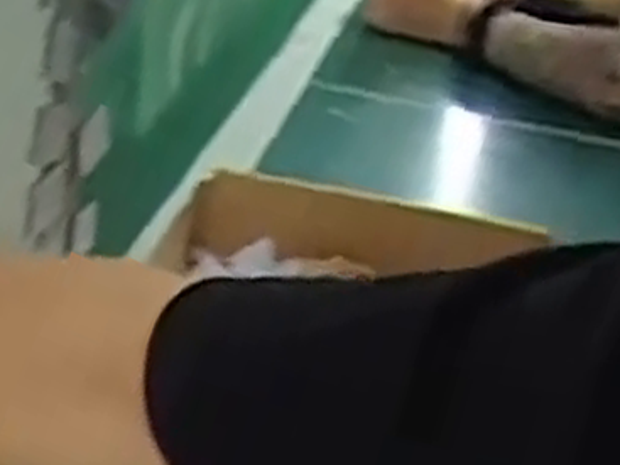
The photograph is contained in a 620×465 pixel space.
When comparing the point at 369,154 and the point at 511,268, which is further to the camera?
the point at 369,154

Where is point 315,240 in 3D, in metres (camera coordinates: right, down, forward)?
(0.003, 0.005, 0.750)

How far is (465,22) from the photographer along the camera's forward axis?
1.354 metres

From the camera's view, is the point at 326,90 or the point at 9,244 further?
the point at 326,90

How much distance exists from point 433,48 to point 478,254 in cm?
57.6

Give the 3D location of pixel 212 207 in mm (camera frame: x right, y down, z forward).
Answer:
(-56, -14, 736)

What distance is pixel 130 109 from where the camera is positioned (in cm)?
283.6

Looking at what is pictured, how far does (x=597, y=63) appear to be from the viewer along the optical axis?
3.978 feet

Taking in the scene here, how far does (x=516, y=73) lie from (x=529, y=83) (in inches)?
0.64

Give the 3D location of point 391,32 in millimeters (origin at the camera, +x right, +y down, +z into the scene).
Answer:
(81, -200, 1335)

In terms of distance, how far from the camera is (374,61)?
1.238 meters

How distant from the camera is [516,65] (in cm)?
124.1

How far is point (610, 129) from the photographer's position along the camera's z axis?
1.139 meters

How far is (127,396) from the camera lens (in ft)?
1.215

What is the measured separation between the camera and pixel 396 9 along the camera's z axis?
134.2cm

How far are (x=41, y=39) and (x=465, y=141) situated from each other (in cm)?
80.4

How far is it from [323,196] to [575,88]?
1.882 ft

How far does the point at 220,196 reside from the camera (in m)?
0.735

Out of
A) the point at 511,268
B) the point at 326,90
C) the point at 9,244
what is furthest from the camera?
the point at 326,90

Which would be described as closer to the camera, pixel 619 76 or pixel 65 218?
pixel 65 218

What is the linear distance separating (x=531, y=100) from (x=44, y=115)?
78.7 cm

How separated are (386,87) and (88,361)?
2.784 feet

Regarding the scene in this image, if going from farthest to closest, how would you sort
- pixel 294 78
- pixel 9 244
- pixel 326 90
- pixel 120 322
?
pixel 294 78, pixel 326 90, pixel 9 244, pixel 120 322
